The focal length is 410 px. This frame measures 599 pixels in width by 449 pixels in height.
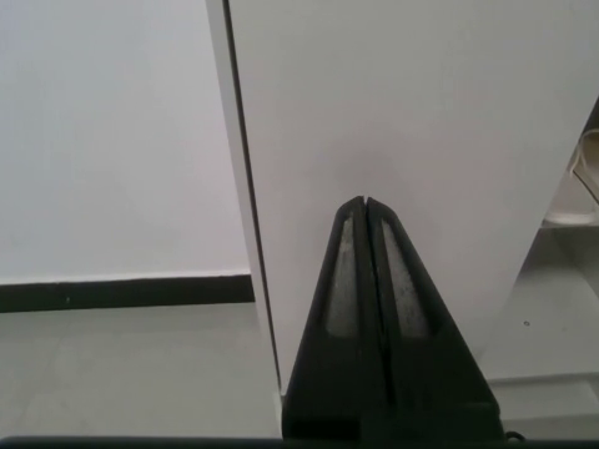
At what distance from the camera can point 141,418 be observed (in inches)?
23.81

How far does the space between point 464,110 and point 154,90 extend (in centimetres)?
39.2

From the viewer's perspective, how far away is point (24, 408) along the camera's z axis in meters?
0.629

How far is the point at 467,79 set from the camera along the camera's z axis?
0.233 metres

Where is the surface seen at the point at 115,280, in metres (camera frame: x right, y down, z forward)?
(-0.304, 0.092, 0.702)

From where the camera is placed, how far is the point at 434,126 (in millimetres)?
251

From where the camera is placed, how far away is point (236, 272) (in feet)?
2.296

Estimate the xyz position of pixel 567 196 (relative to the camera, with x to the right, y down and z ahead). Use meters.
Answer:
(0.274, -0.029, 0.397)

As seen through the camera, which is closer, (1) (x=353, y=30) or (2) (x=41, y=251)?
(1) (x=353, y=30)

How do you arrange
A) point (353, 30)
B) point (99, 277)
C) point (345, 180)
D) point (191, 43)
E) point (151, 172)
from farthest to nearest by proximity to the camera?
point (99, 277) → point (151, 172) → point (191, 43) → point (345, 180) → point (353, 30)

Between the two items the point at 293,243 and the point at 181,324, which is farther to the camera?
the point at 181,324

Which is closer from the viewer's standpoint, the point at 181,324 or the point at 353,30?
the point at 353,30

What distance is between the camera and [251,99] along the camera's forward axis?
0.236 meters

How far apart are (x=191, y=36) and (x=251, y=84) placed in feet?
0.945

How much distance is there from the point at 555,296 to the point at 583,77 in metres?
0.430

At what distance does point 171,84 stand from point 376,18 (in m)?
0.354

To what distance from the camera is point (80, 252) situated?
2.208ft

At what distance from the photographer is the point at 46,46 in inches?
18.94

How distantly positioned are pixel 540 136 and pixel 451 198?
70mm

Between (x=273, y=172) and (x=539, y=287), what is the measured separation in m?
0.498

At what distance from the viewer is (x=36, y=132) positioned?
1.795 feet

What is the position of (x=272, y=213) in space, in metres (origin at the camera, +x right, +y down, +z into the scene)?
(-0.018, -0.007, 0.288)

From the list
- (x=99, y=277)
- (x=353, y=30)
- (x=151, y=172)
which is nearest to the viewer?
(x=353, y=30)
